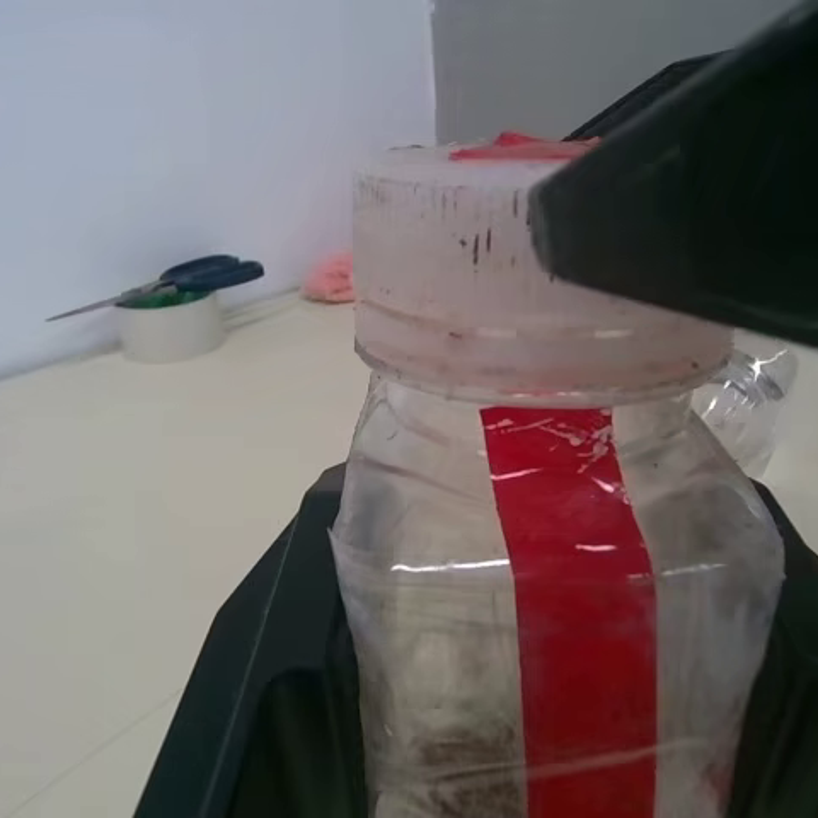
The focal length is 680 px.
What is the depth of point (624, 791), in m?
0.060
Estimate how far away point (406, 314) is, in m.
0.061
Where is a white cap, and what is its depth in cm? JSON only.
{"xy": [459, 311], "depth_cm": 6.0}
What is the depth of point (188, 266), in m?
0.595
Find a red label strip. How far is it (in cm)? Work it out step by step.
Location: (581, 563)
Edge pixels: (519, 618), (655, 602)
Size in pixels = √((655 − 519)² + (618 − 602)²) = 137 px
True size ≈ 1.1 cm
Depth = focal length × true size ÷ size in pixels = 680 × 1.1 ÷ 137 = 5.5 cm
